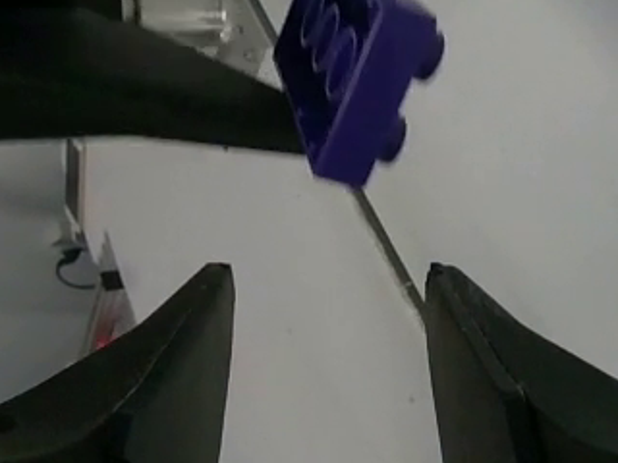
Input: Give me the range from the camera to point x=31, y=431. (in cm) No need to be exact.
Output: It's about 7 cm away.
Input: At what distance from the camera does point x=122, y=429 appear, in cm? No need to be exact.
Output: About 8 cm from the camera.
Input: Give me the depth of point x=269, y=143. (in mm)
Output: It's 156 mm away.
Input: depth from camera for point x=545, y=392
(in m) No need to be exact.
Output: Around 0.08 m.
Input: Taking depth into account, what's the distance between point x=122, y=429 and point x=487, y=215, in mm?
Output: Looks like 363 mm.
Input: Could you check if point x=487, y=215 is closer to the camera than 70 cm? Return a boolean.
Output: true
